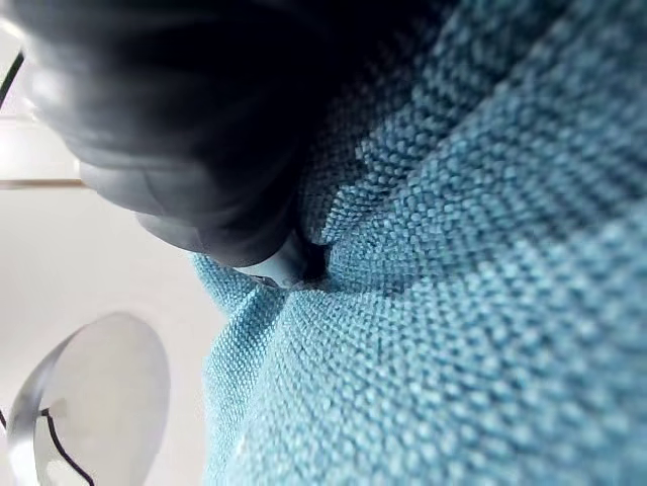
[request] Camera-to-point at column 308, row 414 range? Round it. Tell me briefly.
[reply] Roughly 6 centimeters.
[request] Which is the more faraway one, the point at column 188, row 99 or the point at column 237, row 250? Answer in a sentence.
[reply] The point at column 237, row 250 sits farther back.
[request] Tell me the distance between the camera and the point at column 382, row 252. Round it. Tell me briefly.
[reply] About 7 centimeters.
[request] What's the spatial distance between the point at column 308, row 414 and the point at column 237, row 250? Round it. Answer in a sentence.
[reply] That's roughly 4 centimeters.
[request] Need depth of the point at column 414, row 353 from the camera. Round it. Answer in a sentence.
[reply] I'd estimate 5 centimeters.
